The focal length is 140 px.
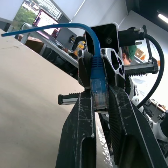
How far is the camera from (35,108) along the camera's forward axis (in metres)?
0.282

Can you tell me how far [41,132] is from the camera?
0.776 ft

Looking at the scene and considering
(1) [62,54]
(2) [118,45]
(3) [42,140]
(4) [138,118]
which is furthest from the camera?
(1) [62,54]

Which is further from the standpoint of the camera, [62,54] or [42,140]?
[62,54]

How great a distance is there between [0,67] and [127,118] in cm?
35.3

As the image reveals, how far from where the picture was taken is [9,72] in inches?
13.49

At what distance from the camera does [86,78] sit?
0.312 ft

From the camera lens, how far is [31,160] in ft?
0.599

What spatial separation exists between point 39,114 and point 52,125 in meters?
0.034

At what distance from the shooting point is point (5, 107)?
237 millimetres

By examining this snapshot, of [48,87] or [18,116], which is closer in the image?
[18,116]

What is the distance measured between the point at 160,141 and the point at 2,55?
450 mm

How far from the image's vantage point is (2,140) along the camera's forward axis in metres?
0.183

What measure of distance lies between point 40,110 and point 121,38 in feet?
0.693

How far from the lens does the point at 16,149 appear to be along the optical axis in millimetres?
183

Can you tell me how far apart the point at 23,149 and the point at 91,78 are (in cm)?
16.1

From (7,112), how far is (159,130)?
0.293 m

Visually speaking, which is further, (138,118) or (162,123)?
(162,123)

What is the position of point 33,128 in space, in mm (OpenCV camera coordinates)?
(-84, 75, 233)

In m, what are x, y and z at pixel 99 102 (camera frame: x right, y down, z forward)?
(0.010, 0.012, 0.088)

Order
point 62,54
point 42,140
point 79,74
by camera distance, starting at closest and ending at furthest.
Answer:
point 79,74
point 42,140
point 62,54

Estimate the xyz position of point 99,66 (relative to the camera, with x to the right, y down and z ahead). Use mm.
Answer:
(11, -12, 96)

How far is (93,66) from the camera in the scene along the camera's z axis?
0.097 m
